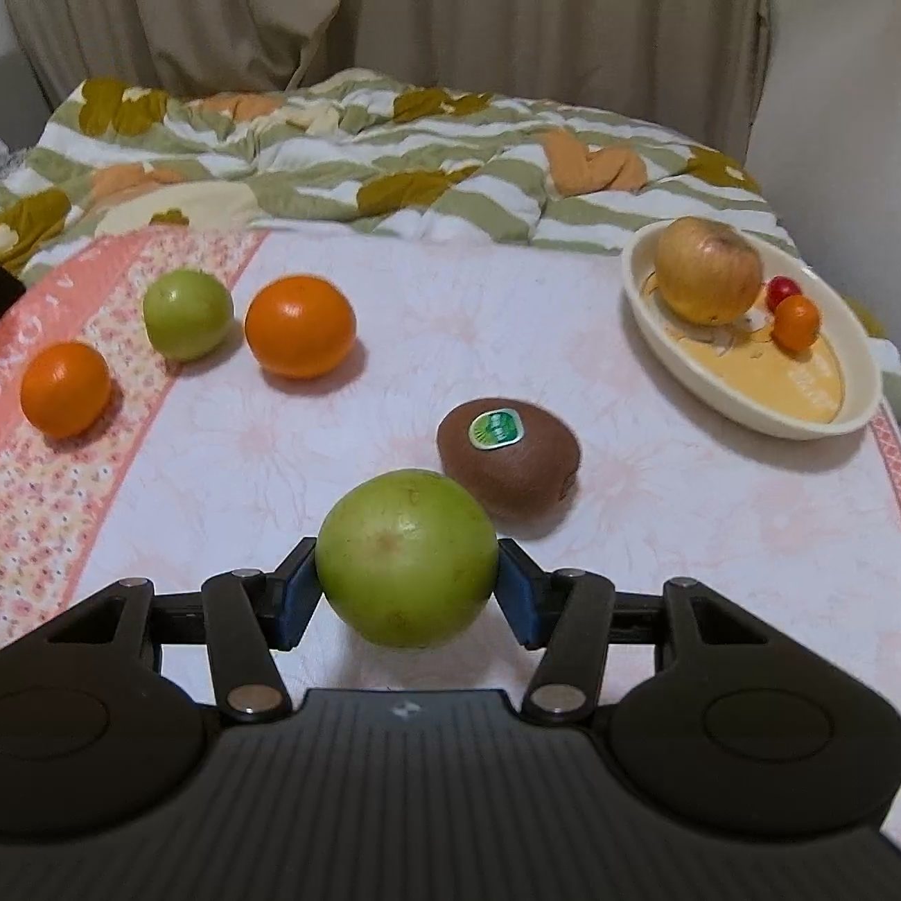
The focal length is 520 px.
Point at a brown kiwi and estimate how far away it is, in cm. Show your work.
Pixel: (508, 458)
Endpoints: (460, 405), (562, 502)
Size in pixels = √((562 - 460)² + (502 - 405)²) = 141 px
Physical size ≈ 6.0 cm
Depth = focal length × physical size / size in pixels = 520 × 6.0 / 141 = 22.1 cm
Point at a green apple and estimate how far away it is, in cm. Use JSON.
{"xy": [407, 558], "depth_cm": 11.4}
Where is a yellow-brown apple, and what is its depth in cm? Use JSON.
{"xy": [707, 271], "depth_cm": 25.0}
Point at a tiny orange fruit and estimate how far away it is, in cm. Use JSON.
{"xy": [795, 321], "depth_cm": 26.2}
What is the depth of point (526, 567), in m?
0.115
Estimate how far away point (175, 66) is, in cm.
106.5
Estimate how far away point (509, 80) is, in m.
1.149
